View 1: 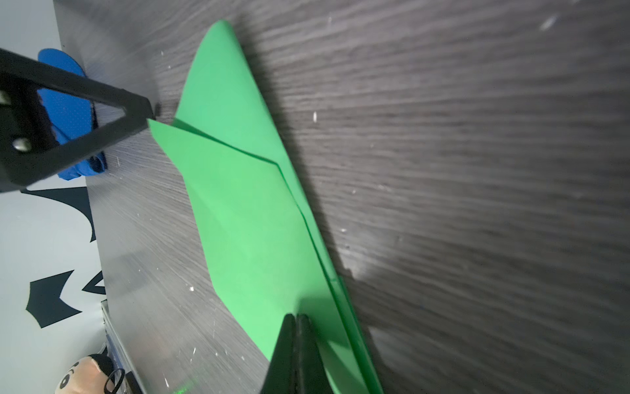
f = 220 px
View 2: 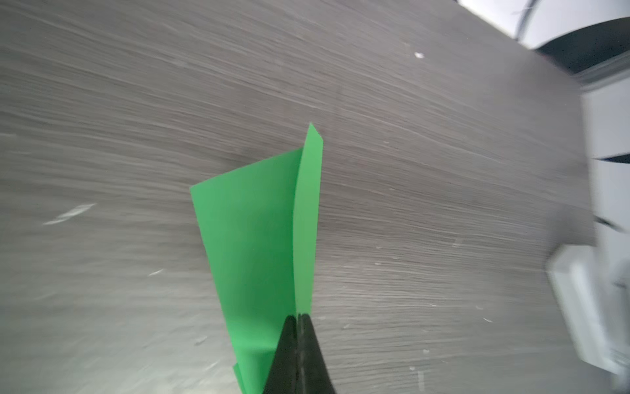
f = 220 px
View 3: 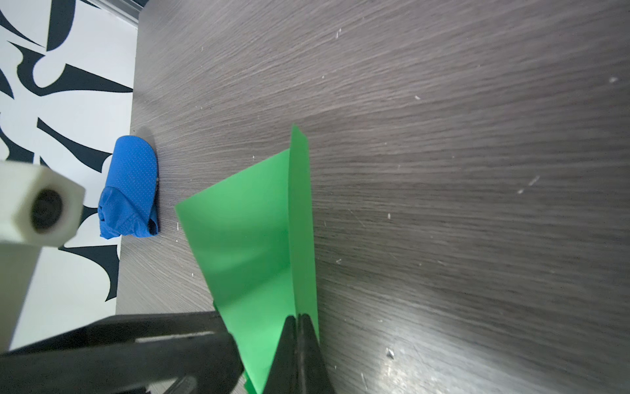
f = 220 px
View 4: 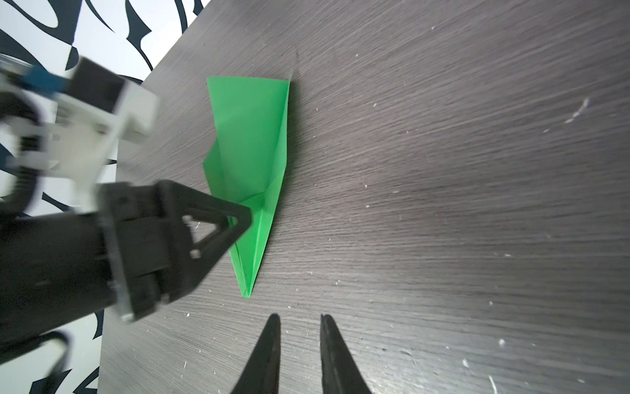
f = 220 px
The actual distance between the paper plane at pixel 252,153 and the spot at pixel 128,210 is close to 118 mm.
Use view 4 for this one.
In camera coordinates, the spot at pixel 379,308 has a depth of 149 mm.
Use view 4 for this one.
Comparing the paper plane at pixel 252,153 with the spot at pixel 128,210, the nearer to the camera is the spot at pixel 128,210.
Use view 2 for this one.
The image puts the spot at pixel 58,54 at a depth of 147 mm.
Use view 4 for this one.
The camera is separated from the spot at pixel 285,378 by 189 mm.
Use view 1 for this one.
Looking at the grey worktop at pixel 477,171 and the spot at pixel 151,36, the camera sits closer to the grey worktop at pixel 477,171.
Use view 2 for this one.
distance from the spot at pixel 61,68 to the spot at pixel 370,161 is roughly 246 mm
